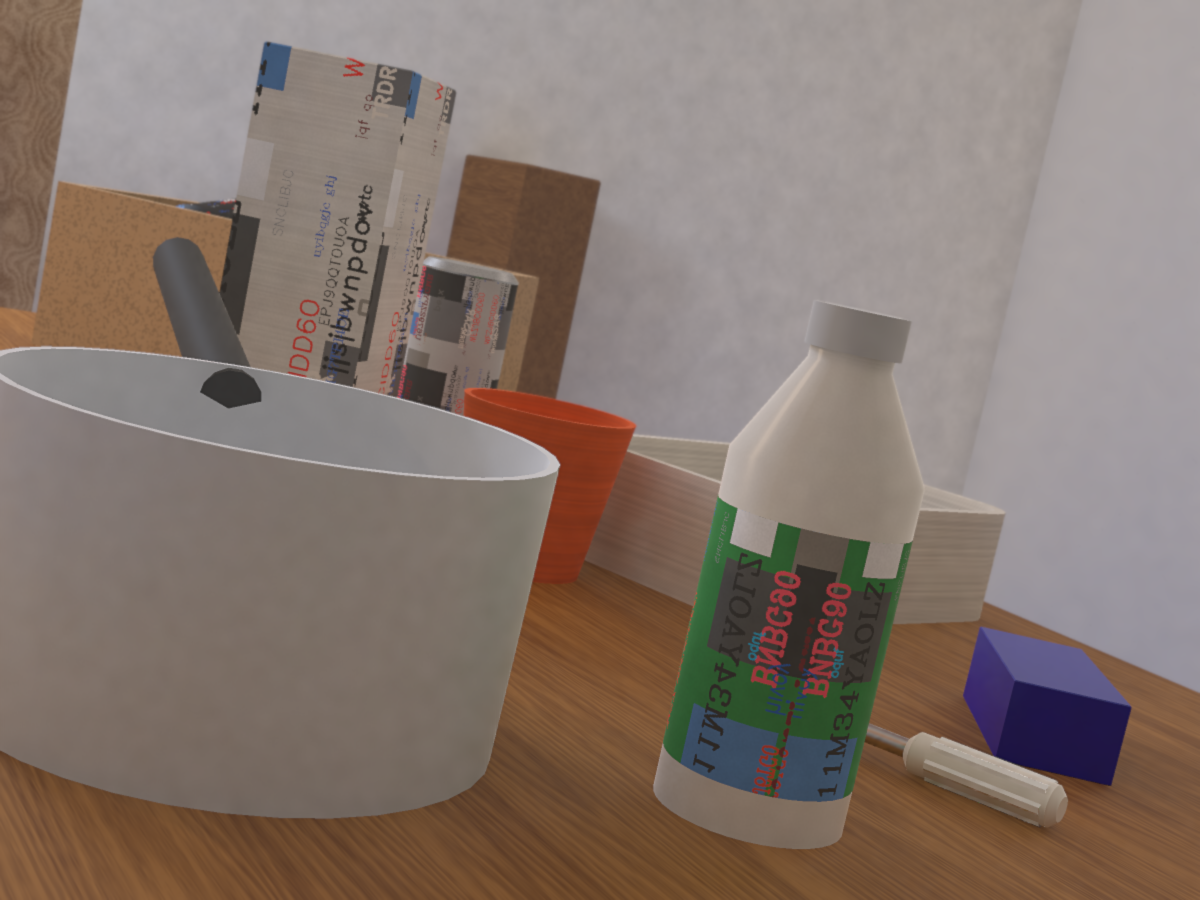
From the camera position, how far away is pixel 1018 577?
3.871 meters

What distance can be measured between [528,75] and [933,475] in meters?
1.448

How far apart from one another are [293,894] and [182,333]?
28.4 centimetres

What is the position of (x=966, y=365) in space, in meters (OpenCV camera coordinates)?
(0.892, -0.206, 3.992)

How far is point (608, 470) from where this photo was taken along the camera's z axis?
0.768m

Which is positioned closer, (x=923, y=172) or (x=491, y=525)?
(x=491, y=525)

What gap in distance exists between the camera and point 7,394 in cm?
43.3

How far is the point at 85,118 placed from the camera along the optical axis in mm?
2944

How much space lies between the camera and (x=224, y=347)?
0.585 meters

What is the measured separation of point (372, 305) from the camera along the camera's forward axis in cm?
72.7

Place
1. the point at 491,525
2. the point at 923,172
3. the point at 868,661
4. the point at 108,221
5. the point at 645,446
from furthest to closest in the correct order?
the point at 923,172 > the point at 108,221 > the point at 645,446 > the point at 868,661 > the point at 491,525

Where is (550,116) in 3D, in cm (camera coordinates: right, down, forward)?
(-10.1, -68.2, 335.4)

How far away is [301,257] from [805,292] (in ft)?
10.100

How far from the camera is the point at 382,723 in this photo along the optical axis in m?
0.438

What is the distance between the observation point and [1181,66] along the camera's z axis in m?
3.622

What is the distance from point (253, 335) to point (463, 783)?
1.044ft

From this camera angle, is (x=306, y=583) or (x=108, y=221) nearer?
(x=306, y=583)
